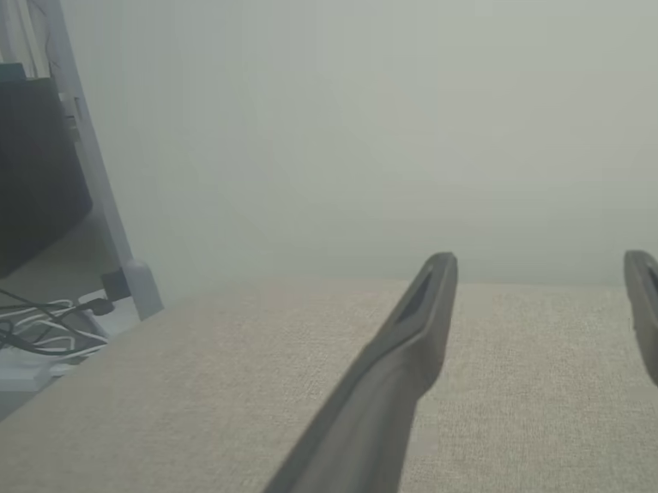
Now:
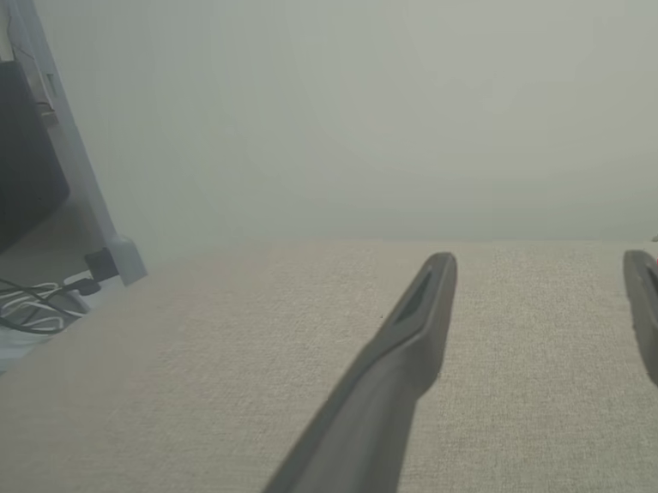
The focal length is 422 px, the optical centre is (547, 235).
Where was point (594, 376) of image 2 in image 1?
[635, 464]
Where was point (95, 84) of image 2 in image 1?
[122, 108]
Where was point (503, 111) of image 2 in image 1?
[529, 147]
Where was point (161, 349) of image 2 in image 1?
[167, 406]
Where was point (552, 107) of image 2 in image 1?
[579, 145]
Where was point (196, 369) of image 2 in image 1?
[201, 433]
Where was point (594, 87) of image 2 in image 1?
[622, 126]
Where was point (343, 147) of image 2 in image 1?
[365, 178]
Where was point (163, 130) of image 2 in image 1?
[187, 156]
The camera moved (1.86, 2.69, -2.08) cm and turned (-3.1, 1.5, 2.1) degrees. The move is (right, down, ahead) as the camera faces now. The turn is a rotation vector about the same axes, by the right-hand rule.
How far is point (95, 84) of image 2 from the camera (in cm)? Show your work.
Same point in image 1: (122, 108)
Lens distortion: too large to triangulate
Estimated depth ≈ 56.4 cm
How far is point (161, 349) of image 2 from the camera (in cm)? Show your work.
Same point in image 1: (167, 406)
Lens distortion: too large to triangulate
Estimated depth ≈ 28.4 cm
